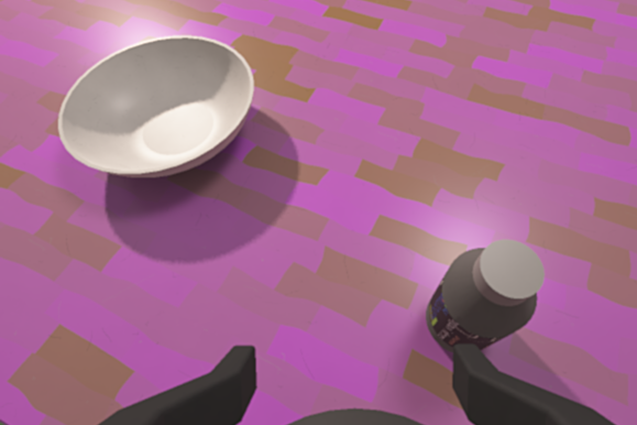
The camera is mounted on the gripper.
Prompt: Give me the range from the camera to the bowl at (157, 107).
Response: 36.9 cm

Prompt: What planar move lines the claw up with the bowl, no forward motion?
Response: left 20.1 cm, then up 15.1 cm

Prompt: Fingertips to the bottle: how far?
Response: 7.5 cm

